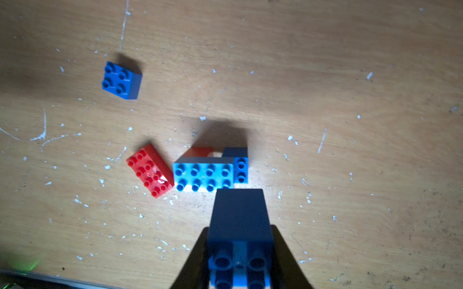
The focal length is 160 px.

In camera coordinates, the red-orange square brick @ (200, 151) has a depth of 21.0 cm.
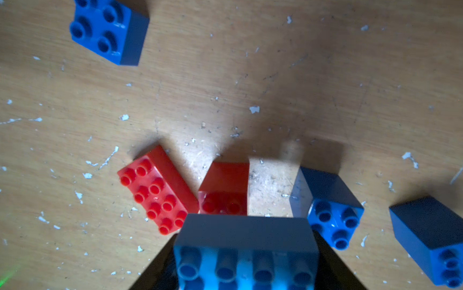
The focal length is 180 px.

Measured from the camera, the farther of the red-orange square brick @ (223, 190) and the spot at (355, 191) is the spot at (355, 191).
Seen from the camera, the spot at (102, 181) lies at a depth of 17.1 cm.
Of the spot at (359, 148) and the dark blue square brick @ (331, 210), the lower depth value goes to the dark blue square brick @ (331, 210).
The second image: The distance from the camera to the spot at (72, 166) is 16.9 cm.
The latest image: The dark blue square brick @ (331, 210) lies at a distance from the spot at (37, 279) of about 33.8 cm.
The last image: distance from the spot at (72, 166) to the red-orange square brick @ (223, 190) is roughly 14.9 cm
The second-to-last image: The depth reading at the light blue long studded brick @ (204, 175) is 16.9 cm.
